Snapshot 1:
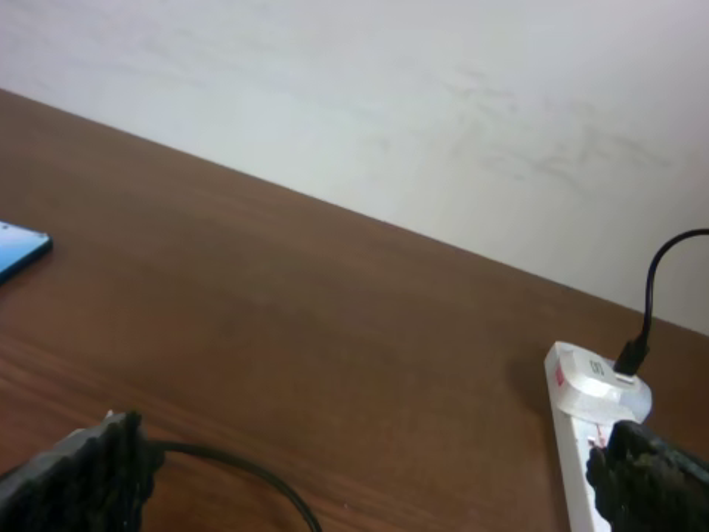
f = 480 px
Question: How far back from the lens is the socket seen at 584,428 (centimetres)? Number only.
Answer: 34.0

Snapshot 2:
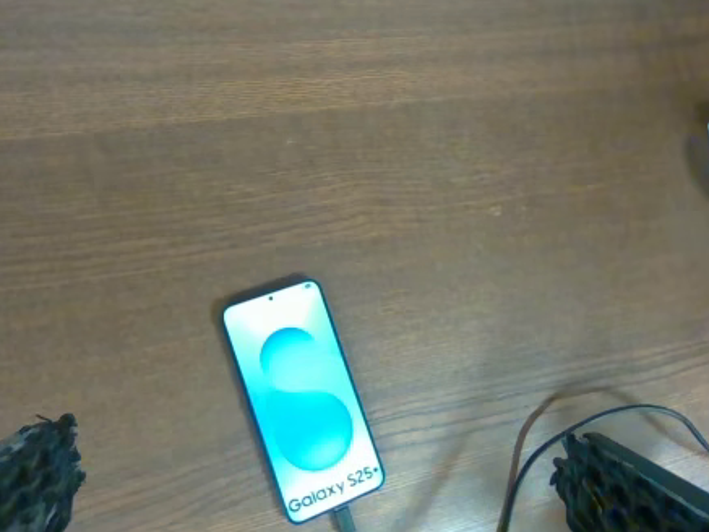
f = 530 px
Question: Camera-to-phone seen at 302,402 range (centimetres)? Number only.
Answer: 36.8

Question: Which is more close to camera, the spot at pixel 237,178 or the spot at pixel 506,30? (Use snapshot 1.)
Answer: spot at pixel 506,30

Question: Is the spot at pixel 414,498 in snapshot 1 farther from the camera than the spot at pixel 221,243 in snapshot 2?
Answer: Nope.

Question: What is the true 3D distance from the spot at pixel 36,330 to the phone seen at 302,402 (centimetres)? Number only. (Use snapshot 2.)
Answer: 18.3

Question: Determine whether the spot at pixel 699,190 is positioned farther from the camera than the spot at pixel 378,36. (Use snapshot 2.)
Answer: Yep.

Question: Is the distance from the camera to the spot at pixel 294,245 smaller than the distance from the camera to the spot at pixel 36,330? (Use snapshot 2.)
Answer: Nope.

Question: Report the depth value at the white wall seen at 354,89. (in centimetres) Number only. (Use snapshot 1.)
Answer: 57.1

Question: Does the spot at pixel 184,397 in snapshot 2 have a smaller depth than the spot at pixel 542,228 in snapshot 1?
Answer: Yep.

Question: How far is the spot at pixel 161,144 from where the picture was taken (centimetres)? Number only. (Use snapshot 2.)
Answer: 37.8

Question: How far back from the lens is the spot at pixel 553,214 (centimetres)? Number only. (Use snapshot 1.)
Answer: 58.4

